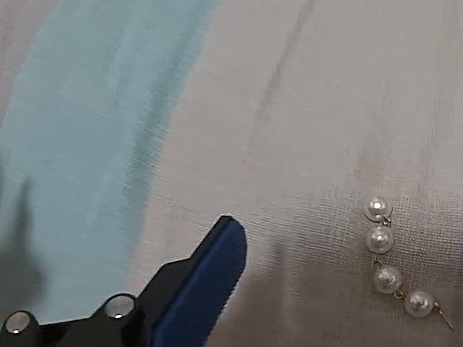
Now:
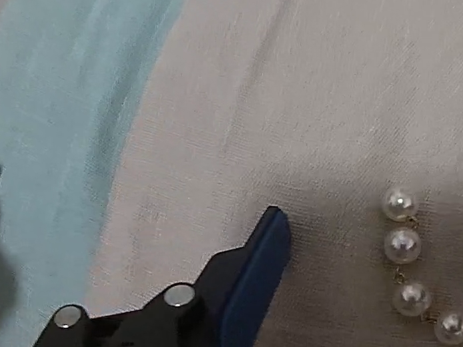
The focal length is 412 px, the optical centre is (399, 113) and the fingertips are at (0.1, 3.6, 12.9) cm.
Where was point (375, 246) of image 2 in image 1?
[359, 239]
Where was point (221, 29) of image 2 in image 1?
[237, 66]
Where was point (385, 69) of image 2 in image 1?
[370, 100]
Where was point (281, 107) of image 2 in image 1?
[287, 132]
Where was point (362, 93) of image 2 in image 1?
[350, 121]
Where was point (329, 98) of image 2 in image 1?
[324, 125]
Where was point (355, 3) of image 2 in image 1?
[346, 46]
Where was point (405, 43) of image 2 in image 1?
[387, 78]
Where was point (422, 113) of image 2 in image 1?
[396, 137]
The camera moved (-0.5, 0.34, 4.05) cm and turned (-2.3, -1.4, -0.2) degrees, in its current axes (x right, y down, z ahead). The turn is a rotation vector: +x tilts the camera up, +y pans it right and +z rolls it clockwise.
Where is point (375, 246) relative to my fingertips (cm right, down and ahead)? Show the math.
In image 1: (359, 239)
Lens distortion: small
With the camera's turn undone = (359, 239) rotated by (2.3, 1.4, 0.2) degrees = (369, 221)
Parallax in y = 221 − 246 = -25 px
Pixels from centre = 221 − 113 = 108 px
Depth = (focal length × move down − pixels from centre × move ahead) / parallax = (412 × 0.34 − 108 × 4.05) / (-25) = (140.08 − 437.4) / (-25) = -297.32 / (-25) = 11.9 cm
Right of the camera ≈ -0.7 cm
Down from the camera ≈ 4.0 cm
From the fingertips = (right, down, depth) − fingertips = (-0.7, 4.0, 11.9) − (0.1, 3.6, 12.9) = (-0.8, 0.4, -1.0) cm
Would closing now pinch that exact spot? yes
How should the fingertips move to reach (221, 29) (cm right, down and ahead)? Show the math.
In image 1: (237, 66)
Lens distortion: too large to triangulate
Depth by eye ≈ 15.0 cm
Right of the camera ≈ -7.1 cm
Down from the camera ≈ -3.4 cm
From the fingertips = (right, down, depth) − fingertips = (-7.1, -3.4, 15.0) − (0.1, 3.6, 12.9) = (-7.2, -7.0, 2.1) cm
Would closing now pinch that exact spot? no
